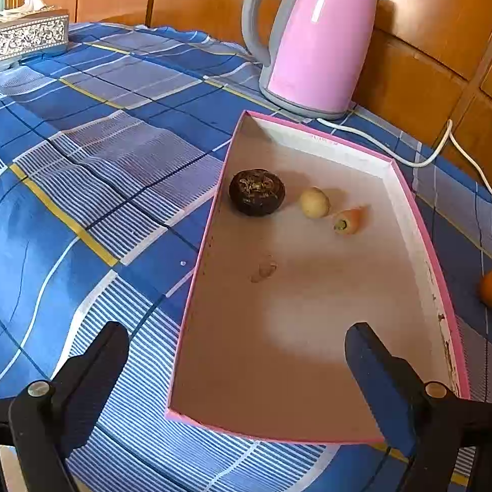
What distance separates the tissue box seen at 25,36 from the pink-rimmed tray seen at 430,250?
About 66.9 centimetres.
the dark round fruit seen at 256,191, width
About 4.4 centimetres.
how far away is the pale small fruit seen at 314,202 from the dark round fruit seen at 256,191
About 5.1 centimetres.
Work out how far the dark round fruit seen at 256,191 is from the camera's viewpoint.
About 23.0 centimetres.
